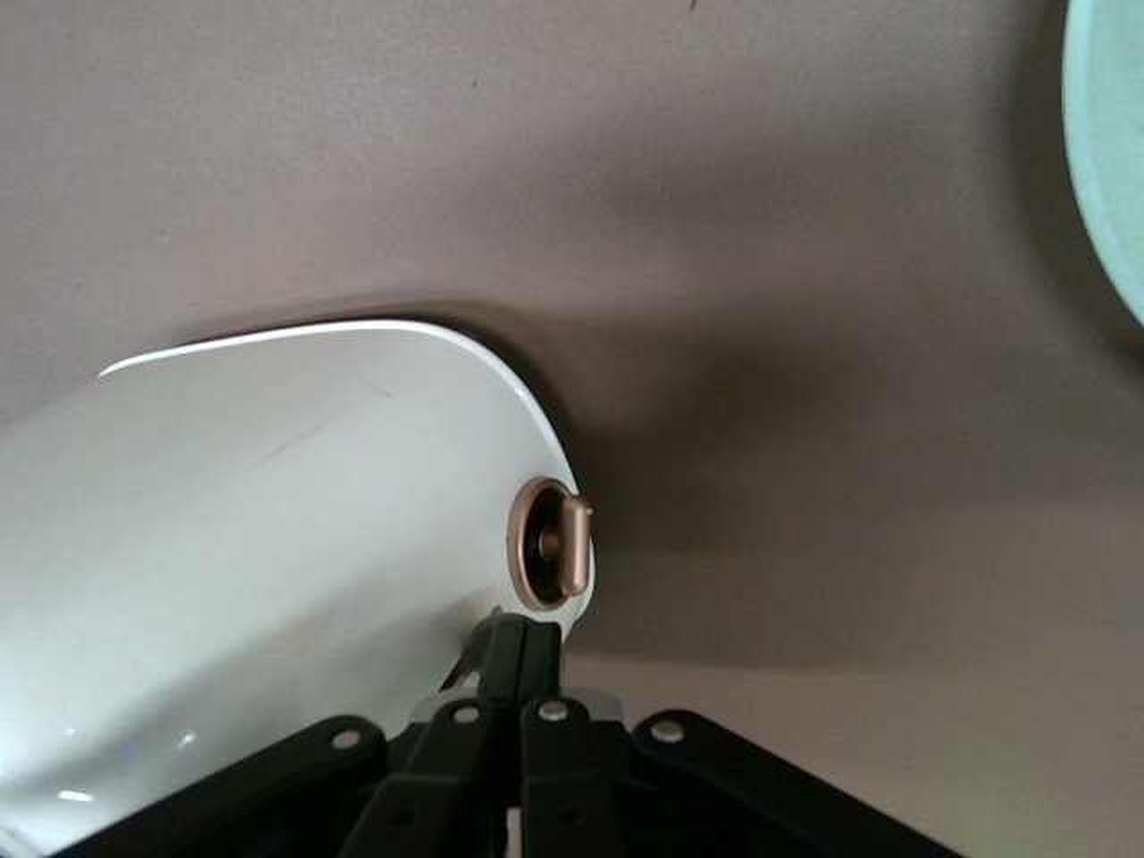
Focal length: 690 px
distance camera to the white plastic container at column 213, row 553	5 in
